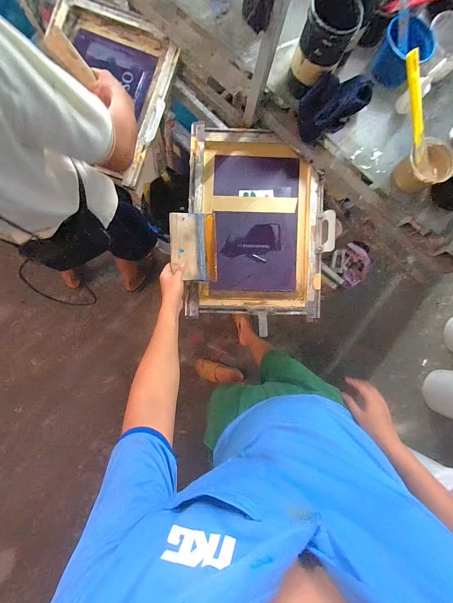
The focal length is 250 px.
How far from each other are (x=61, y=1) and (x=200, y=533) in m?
1.201

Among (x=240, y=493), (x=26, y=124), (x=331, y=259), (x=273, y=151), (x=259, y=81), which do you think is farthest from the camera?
(x=331, y=259)

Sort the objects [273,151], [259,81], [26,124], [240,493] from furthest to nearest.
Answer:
[273,151], [259,81], [26,124], [240,493]

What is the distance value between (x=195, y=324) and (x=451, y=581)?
1257 mm

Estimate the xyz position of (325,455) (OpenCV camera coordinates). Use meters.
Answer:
(0.128, 0.198, 0.318)

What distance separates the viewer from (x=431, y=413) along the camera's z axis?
140.0cm

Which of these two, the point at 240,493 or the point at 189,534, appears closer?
the point at 189,534

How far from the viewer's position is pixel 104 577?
0.200 meters

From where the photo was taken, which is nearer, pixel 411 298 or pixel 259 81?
pixel 259 81

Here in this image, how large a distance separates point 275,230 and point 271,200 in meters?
0.091

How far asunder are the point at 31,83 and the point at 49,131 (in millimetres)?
56

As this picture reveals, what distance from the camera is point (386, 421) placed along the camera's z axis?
1.637ft

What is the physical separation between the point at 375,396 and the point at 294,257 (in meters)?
0.421

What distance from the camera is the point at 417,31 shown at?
0.606 meters

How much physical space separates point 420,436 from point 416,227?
1.361m

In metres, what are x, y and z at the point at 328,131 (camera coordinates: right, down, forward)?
(0.263, -0.442, 0.639)

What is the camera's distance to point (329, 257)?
1156mm

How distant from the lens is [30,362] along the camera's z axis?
1287 millimetres

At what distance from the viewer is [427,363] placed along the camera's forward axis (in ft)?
4.838

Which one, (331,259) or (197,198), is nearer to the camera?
(197,198)

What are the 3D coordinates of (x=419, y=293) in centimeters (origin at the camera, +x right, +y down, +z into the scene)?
(110.6, -4.8, 141.5)

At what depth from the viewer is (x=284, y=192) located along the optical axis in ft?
2.468

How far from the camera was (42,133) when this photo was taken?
32.5 centimetres
